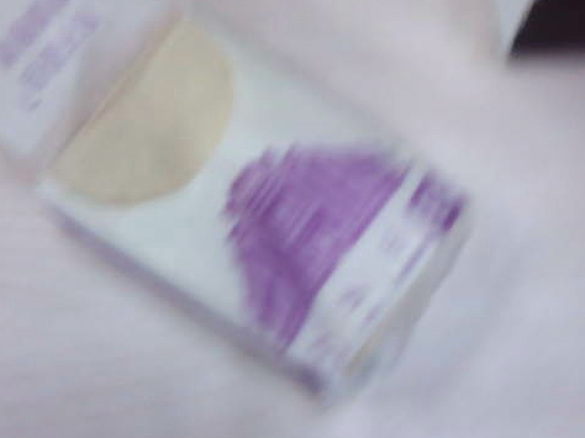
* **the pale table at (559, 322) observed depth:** 126 mm
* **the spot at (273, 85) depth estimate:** 117 mm
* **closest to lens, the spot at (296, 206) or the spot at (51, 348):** The spot at (296, 206)
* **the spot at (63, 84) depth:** 119 mm
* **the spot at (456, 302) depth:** 129 mm
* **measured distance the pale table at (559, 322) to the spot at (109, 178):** 104 mm
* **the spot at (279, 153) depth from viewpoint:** 110 mm
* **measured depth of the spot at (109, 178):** 115 mm
